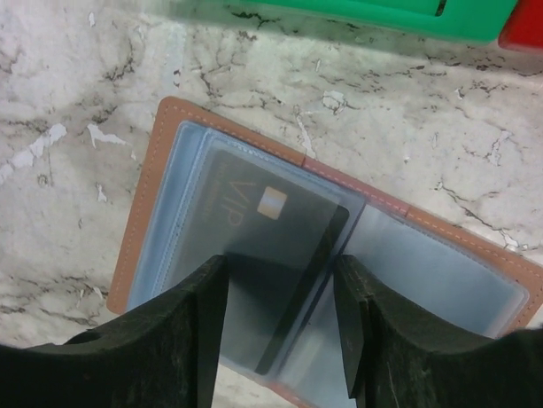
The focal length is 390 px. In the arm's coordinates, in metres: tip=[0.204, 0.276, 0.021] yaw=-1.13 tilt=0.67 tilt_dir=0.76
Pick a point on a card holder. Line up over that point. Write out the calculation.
Card holder: pixel (298, 213)
Going straight down, the gripper lands at: (283, 261)
Gap right in the picture ≈ 0.006 m
Gap up in the picture ≈ 0.020 m
Picture right, in the arm's axes = (cos(yaw), sin(yaw)) = (cos(-1.13), sin(-1.13)) = (0.427, -0.904)
Picture up, in the arm's axes = (-sin(yaw), cos(yaw)) = (0.904, 0.427)
Move = gap right × picture right + gap up × picture up = 0.006 × (0.427, -0.904) + 0.020 × (0.904, 0.427) = (0.021, 0.003) m
New position = tip + move = (0.204, 0.276) + (0.021, 0.003) = (0.225, 0.279) m
Distance to move = √(0.021² + 0.003²) = 0.021 m
Lined up already (within 0.02 m)? 0.021 ≥ 0.02, so no
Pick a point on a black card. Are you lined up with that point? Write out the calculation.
Black card: pixel (261, 221)
Going straight down, the gripper lands at: (283, 261)
Gap right in the picture ≈ -0.009 m
Gap up in the picture ≈ 0.016 m
Picture right, in the arm's axes = (cos(yaw), sin(yaw)) = (cos(-1.13), sin(-1.13)) = (0.427, -0.904)
Picture up, in the arm's axes = (-sin(yaw), cos(yaw)) = (0.904, 0.427)
Move = gap right × picture right + gap up × picture up = -0.009 × (0.427, -0.904) + 0.016 × (0.904, 0.427) = (0.011, 0.015) m
New position = tip + move = (0.204, 0.276) + (0.011, 0.015) = (0.215, 0.291) m
Distance to move = √(0.011² + 0.015²) = 0.019 m
Lined up (within 0.02 m)? 0.019 < 0.02, so yes
